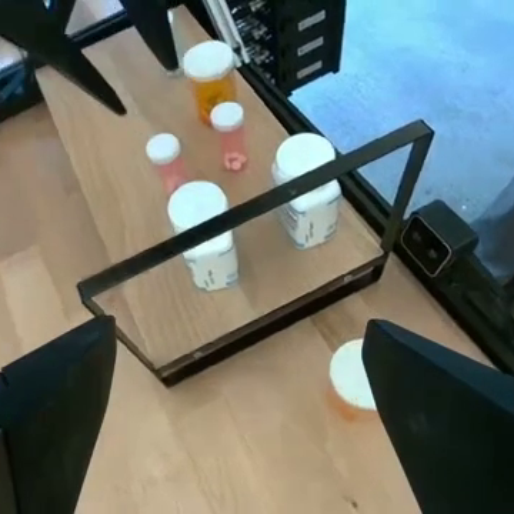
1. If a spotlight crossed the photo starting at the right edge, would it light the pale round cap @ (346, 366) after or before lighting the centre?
before
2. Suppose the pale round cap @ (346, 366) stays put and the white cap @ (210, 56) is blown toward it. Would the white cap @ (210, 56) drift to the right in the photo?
yes
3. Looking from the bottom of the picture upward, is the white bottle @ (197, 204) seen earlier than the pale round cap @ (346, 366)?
no
